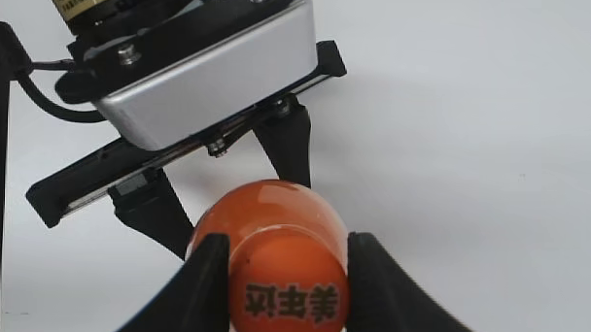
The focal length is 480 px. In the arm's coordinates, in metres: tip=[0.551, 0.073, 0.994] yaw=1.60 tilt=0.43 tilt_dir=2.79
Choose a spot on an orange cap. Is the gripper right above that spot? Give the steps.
Orange cap: pixel (290, 298)
Where the gripper would land: (290, 271)
Offset right in the image ~ -0.002 m
Offset up in the image ~ -0.003 m
Image right, in the arm's axes = (cos(yaw), sin(yaw)) = (cos(1.60), sin(1.60)) = (-0.029, 1.000)
Image up, in the arm's axes = (-sin(yaw), cos(yaw)) = (-1.000, -0.029)
Move = offset right * image right + offset up * image up = -0.002 * (-0.029, 1.000) + (-0.003) * (-1.000, -0.029) = (0.003, -0.002) m
Target = tip + move = (0.551, 0.073) + (0.003, -0.002) = (0.554, 0.071) m
Length of the move = sqrt(0.003**2 + (-0.002)**2) = 0.004 m
Lined up (within 0.02 m)? 0.004 < 0.02, so yes
